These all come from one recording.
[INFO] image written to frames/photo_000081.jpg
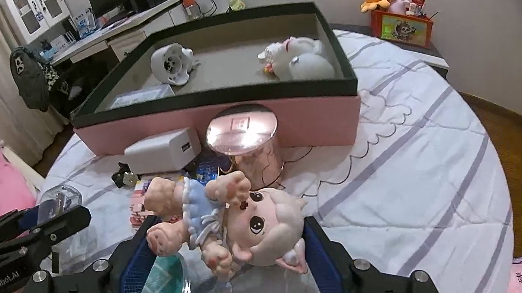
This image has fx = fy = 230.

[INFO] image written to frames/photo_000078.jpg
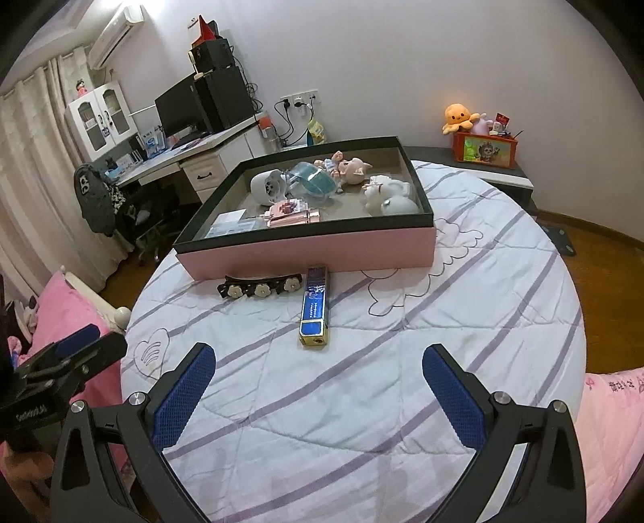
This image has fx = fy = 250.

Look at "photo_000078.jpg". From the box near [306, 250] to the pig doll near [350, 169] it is 0.165 meters.
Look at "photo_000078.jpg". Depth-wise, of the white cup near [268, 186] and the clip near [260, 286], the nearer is the clip.
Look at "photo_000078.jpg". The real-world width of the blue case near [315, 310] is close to 0.021 meters.
